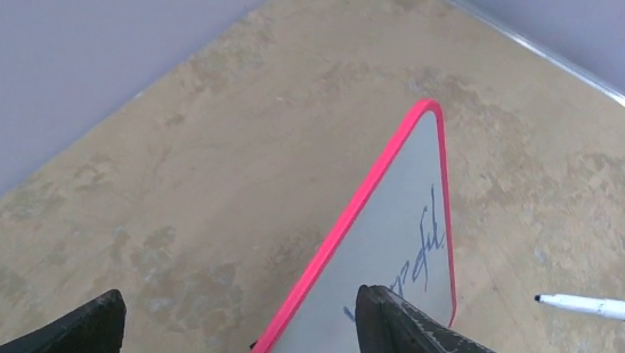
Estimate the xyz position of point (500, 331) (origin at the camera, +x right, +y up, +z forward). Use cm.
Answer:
(18.7, -15.7, 49.5)

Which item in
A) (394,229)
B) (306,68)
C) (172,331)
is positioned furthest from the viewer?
(306,68)

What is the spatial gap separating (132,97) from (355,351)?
0.489 m

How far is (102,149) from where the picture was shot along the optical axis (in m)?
0.591

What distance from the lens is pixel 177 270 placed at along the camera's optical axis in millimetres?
515

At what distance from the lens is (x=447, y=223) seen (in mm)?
352

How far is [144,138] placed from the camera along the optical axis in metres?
0.601

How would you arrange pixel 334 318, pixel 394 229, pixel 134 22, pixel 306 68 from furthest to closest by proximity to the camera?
pixel 306 68 → pixel 134 22 → pixel 394 229 → pixel 334 318

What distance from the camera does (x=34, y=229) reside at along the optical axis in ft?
1.753

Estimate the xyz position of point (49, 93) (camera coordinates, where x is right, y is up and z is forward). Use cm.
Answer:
(-29.8, 9.4, 53.9)

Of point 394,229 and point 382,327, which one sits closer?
point 382,327

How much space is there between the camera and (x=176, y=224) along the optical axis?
0.543 m

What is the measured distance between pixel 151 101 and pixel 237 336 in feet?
1.076

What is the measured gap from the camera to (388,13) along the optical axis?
2.364ft

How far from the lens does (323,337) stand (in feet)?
0.763

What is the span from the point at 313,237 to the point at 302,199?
0.048 metres

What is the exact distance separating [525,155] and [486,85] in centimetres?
10.9

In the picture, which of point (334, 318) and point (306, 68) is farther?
point (306, 68)

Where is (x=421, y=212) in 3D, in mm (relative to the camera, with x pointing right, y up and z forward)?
(64, -22, 298)

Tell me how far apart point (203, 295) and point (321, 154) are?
217 mm

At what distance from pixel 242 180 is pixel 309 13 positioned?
11.31 inches

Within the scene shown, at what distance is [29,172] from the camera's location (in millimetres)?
572

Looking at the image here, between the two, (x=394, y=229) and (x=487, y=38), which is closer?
(x=394, y=229)
